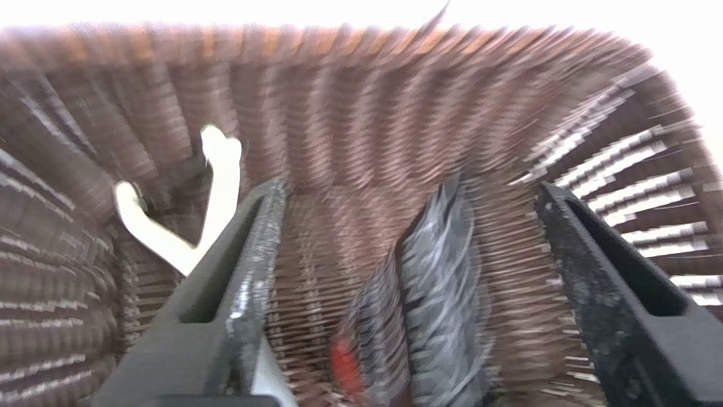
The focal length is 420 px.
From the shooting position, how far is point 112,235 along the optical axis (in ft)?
0.708

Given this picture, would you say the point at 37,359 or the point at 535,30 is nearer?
the point at 37,359

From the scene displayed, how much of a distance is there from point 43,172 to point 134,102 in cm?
4.7

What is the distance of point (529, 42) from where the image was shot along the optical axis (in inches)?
7.20

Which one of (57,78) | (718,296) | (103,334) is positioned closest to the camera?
(57,78)

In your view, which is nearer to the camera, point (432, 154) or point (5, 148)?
point (5, 148)

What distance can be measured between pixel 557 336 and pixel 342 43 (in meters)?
0.198

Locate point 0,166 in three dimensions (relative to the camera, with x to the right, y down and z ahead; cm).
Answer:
(-12.8, -1.3, 15.2)

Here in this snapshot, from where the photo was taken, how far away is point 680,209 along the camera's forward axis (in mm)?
180

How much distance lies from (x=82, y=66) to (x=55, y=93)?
0.017 meters

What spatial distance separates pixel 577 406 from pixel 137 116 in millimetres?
238

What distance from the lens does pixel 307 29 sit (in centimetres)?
15.6

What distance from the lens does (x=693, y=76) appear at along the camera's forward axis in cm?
25.4

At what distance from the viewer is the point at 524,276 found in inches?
9.62

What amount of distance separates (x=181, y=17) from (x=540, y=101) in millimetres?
168

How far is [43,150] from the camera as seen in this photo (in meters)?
0.162

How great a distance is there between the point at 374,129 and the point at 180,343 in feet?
0.489

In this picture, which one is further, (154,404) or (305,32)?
(305,32)

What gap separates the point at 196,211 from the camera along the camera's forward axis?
22.8 cm

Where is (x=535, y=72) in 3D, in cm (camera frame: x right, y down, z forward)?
(8.3, -6.2, 19.4)

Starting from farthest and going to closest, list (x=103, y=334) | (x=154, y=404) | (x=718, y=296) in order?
(x=103, y=334) > (x=718, y=296) > (x=154, y=404)

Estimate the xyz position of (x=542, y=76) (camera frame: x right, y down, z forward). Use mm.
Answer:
(87, -61, 197)

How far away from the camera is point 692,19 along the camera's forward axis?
0.205 meters
